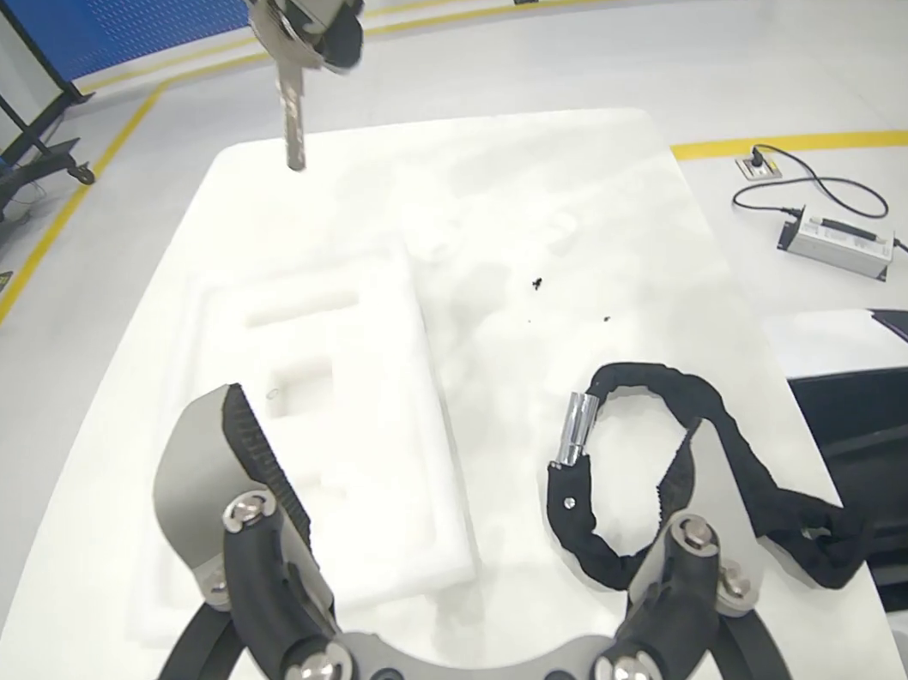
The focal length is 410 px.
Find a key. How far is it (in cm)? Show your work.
Position in the image: (289, 74)
Endpoints: (289, 63), (296, 171)
Size in pixels = sqrt((296 - 289)^2 + (171 - 63)^2) = 108 px
Real size ≈ 3.7 cm
Depth = focal length * real size / size in pixels = 410 * 3.7 / 108 = 14.0 cm
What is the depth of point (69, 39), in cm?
218.0
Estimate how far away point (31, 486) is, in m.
1.032
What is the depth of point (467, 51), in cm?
199.8
